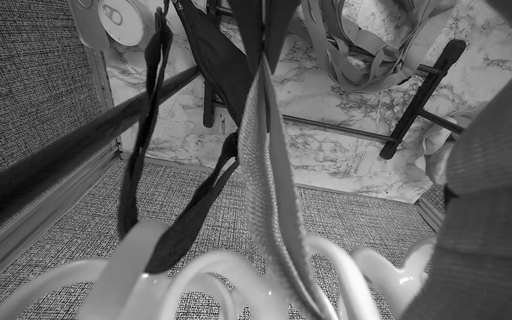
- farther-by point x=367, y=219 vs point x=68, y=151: 55.3 centimeters.
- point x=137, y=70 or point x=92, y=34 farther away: Point x=137, y=70.
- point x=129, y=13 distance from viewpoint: 33.5 centimeters.
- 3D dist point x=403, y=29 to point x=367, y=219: 54.2 centimeters.
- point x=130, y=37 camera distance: 35.6 centimeters.
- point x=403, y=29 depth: 42.1 centimeters.
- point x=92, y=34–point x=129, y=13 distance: 9.3 centimeters.
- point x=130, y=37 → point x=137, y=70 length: 10.1 centimeters.
